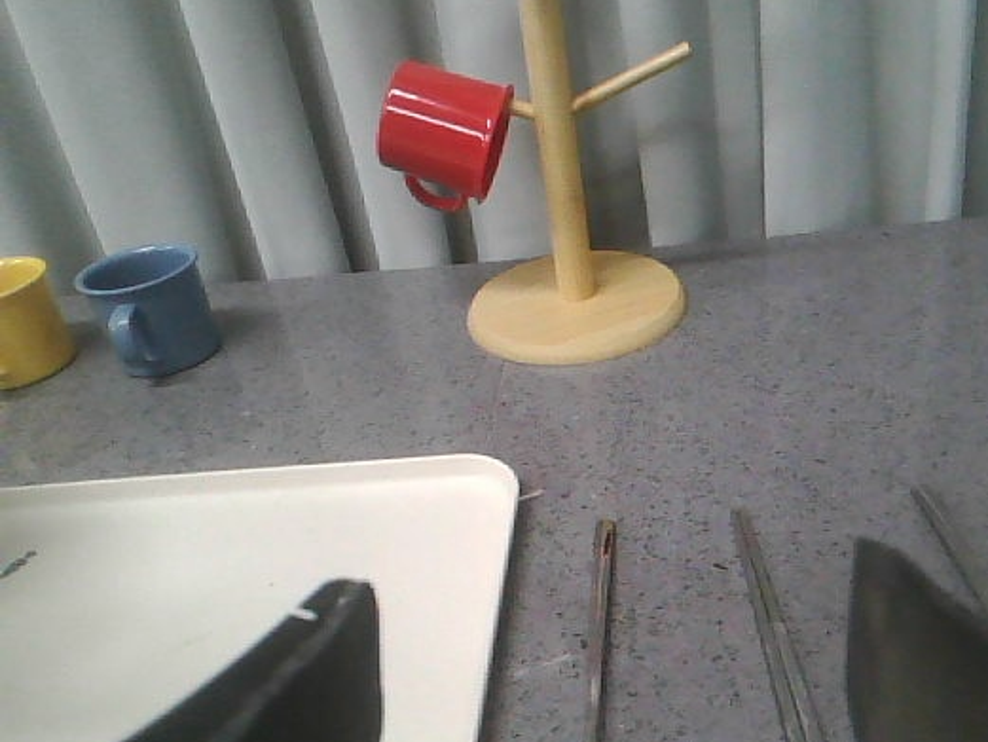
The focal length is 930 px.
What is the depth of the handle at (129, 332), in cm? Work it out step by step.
Actual size ≈ 4.0 cm
Edge pixels: (119, 307), (141, 363)
Size in pixels = √((141 − 119)² + (363 − 307)²) = 60 px
Depth = focal length × actual size ÷ size in pixels = 930 × 4.0 ÷ 60 = 62.0 cm
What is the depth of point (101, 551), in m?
0.46
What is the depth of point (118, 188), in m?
0.72
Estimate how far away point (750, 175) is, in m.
0.71
